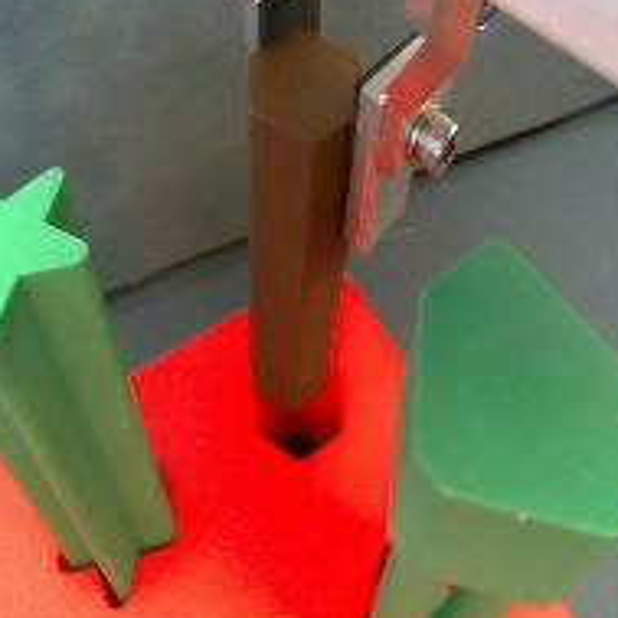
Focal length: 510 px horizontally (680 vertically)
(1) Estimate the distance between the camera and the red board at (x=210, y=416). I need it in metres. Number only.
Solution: 0.193
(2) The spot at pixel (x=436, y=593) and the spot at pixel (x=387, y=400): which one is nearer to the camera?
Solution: spot at pixel (x=436, y=593)
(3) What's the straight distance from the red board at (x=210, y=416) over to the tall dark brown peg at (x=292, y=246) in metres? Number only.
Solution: 0.077
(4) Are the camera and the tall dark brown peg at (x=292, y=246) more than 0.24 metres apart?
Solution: No
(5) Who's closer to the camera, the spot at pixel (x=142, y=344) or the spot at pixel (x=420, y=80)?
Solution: spot at pixel (x=420, y=80)
